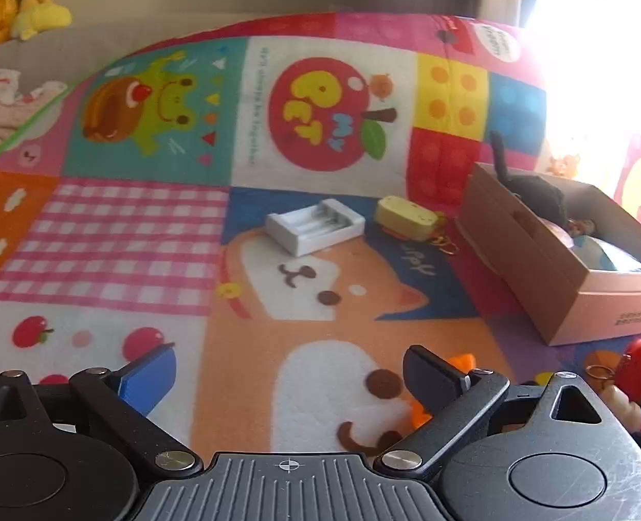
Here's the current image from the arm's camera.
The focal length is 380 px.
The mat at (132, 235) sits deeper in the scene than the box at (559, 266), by 6.7 cm.
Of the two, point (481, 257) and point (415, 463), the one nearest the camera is point (415, 463).
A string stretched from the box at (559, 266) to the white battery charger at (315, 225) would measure 20.8 cm.
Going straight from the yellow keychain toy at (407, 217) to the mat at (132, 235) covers 24.3 cm.
